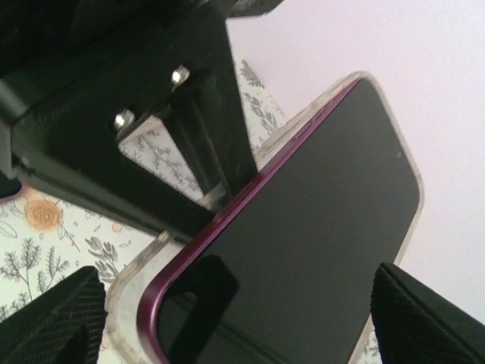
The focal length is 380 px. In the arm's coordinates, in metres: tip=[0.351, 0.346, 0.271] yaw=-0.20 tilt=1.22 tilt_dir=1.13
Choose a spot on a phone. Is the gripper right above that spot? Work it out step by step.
Phone: pixel (257, 297)
Spot straight below the gripper: (232, 295)
Offset right in the picture ≈ 0.010 m
Offset up in the picture ≈ 0.003 m
Picture right, in the arm's axes = (cos(yaw), sin(yaw)) = (cos(-0.20), sin(-0.20)) = (0.980, -0.199)
Picture up, in the arm's axes = (-sin(yaw), cos(yaw)) = (0.199, 0.980)
Move = offset right · picture right + offset up · picture up = 0.010 · (0.980, -0.199) + 0.003 · (0.199, 0.980) = (0.010, 0.001) m
Target = tip + move = (0.351, 0.346) + (0.010, 0.001) = (0.361, 0.347) m
Length of the move = √(0.010² + 0.001²) = 0.010 m
Lined up (within 0.02 m)? 0.010 < 0.02, so yes
